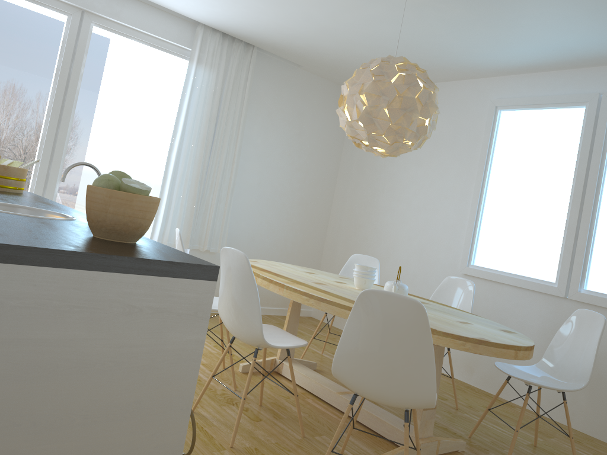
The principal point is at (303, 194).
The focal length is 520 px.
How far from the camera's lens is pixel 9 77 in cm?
410

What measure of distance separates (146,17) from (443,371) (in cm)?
408

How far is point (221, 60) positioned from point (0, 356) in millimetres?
4310

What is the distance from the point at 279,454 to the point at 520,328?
8.25 ft

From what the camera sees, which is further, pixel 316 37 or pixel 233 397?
pixel 316 37

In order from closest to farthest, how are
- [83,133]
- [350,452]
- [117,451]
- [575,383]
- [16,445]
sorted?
[16,445], [117,451], [350,452], [575,383], [83,133]

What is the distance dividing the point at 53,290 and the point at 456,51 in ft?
12.9

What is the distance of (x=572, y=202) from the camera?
13.1ft

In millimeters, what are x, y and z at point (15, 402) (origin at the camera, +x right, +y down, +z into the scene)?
(-599, 434, 1092)

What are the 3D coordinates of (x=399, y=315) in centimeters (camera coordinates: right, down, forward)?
(36, 46, 199)

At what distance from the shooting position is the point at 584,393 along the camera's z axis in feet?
12.3

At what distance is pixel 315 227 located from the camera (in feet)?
19.8

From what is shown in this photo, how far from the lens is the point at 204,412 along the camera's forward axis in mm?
2784

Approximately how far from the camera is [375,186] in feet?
18.6

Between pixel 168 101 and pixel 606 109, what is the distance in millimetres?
3681

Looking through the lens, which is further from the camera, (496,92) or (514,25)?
(496,92)

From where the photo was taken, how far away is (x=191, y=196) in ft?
16.2

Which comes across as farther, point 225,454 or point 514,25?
point 514,25

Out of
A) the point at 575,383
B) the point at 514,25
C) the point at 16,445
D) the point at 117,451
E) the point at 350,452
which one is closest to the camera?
the point at 16,445

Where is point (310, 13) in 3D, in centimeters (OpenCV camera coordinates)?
(5, -143, 413)

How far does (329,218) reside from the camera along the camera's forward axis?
6.15 meters

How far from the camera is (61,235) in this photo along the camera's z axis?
4.50 feet

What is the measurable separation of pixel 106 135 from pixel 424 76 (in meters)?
2.85
